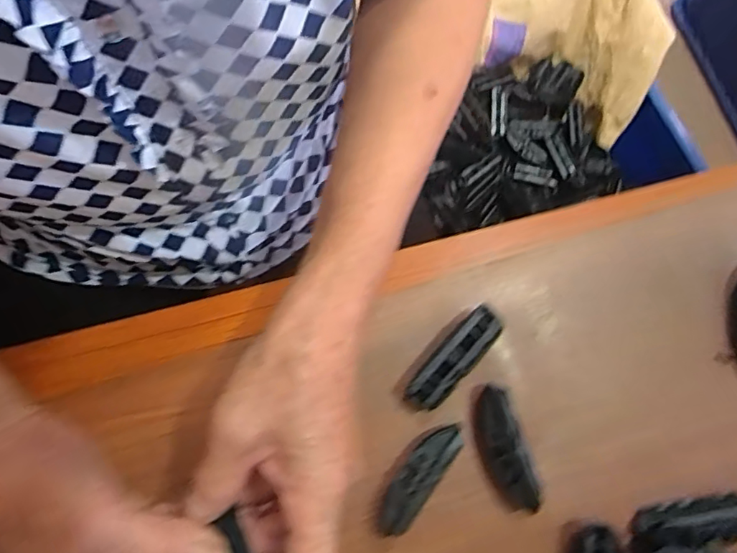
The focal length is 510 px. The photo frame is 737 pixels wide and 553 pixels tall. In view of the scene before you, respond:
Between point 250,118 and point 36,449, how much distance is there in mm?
197

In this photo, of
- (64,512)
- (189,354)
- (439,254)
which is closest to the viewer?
(64,512)

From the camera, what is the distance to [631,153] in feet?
2.385

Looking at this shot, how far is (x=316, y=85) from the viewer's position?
1.018 ft

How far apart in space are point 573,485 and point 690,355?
0.115 meters

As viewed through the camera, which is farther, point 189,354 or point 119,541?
point 189,354

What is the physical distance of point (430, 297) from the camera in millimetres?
350

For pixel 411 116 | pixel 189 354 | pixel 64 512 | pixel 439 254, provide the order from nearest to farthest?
pixel 64 512
pixel 411 116
pixel 189 354
pixel 439 254

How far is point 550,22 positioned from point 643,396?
58.5cm

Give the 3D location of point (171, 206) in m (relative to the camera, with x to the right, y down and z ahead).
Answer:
(-0.124, -0.044, 0.321)

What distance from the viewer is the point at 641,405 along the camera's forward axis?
33.0 cm

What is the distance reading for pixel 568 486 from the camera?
0.314 meters

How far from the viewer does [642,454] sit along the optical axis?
0.324 metres

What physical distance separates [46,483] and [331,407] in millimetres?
118

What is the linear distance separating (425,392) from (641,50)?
2.106 ft

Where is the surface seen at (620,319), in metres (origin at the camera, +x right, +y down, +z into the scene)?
(0.168, 0.028, 0.347)

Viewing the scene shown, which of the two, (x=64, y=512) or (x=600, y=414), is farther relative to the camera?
(x=600, y=414)

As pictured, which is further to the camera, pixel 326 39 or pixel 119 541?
pixel 326 39

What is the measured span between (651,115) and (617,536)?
0.604m

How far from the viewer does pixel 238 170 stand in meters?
0.325

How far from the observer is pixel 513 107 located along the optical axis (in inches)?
28.42

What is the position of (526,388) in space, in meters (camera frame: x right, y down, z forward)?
(0.101, 0.071, 0.332)

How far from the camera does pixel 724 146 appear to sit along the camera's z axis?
108.0 cm
